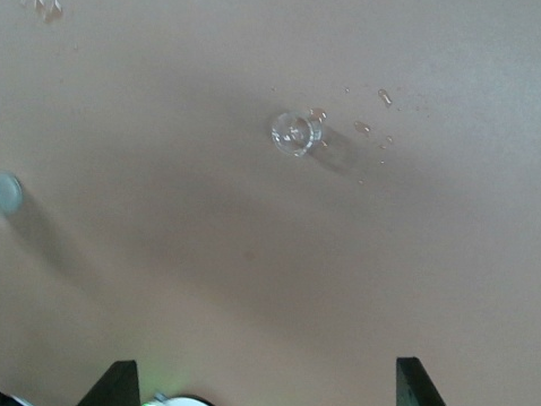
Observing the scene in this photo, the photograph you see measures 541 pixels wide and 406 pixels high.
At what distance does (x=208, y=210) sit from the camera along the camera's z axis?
0.65 metres

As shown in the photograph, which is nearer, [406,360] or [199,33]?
[406,360]

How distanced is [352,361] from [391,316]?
0.09 meters

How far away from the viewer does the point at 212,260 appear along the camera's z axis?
26.29 inches

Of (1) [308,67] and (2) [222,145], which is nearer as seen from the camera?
(1) [308,67]

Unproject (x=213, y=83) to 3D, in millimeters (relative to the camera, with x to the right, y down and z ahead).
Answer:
(-78, -165, 608)

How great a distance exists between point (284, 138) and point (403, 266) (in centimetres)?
23.3

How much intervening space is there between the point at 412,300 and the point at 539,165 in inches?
9.05

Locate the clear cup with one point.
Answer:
(294, 134)

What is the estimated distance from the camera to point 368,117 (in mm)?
546

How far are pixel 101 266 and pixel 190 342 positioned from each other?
0.20 meters

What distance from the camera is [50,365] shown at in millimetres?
834

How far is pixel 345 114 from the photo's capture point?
21.85 inches

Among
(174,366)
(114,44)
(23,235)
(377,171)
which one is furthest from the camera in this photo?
(23,235)

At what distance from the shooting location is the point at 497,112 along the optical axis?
1.624ft

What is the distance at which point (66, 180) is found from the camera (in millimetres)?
731

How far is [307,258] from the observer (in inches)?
24.18

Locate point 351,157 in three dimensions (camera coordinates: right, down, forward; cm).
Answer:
(10.5, -5.9, 56.4)
